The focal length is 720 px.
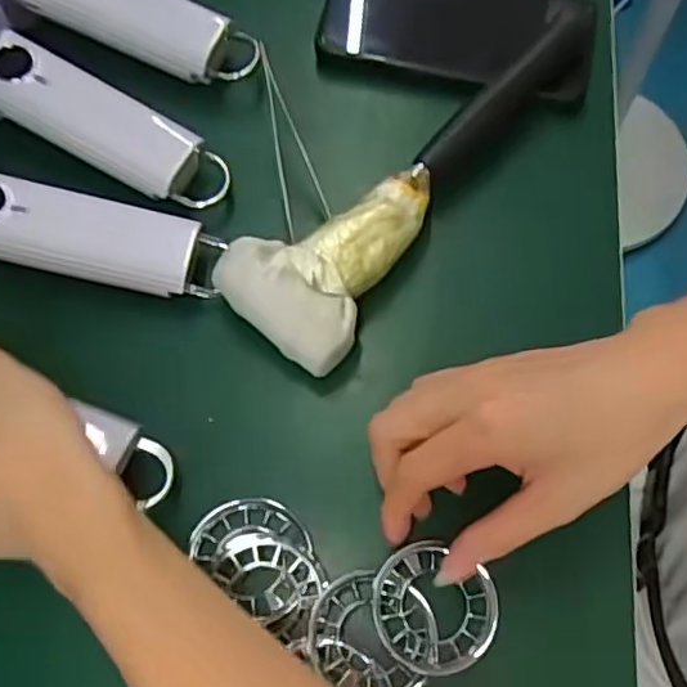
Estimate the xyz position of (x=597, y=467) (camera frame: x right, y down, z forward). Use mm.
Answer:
(104, 51, 279)

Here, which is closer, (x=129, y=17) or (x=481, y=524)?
(x=481, y=524)

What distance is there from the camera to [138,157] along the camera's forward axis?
394 millimetres

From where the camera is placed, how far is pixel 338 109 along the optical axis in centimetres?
44.9

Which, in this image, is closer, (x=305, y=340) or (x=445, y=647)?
(x=445, y=647)

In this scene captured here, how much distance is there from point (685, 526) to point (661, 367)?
0.119 meters

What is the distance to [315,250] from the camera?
35.1cm

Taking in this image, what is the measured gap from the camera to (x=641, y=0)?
2.964 ft

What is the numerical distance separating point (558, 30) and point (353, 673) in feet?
1.169

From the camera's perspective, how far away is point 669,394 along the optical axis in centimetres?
28.2

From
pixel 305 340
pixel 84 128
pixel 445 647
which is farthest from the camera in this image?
pixel 84 128

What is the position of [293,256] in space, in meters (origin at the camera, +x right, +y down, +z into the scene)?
(-0.022, -0.040, 0.349)

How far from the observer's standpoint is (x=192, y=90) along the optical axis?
0.436 metres

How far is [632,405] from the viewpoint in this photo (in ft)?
0.919

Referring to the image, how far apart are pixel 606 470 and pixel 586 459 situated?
0.011 metres

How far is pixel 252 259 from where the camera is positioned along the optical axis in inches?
13.86

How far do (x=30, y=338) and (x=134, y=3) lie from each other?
195 millimetres

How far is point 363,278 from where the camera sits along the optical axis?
355 millimetres

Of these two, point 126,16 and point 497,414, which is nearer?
point 497,414

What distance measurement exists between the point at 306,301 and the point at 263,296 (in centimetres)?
2.2

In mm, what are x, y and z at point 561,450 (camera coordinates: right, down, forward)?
(87, 43, 276)

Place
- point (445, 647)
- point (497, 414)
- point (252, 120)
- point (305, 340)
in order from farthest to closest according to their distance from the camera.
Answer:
point (252, 120), point (305, 340), point (445, 647), point (497, 414)

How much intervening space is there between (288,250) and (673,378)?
0.184 meters
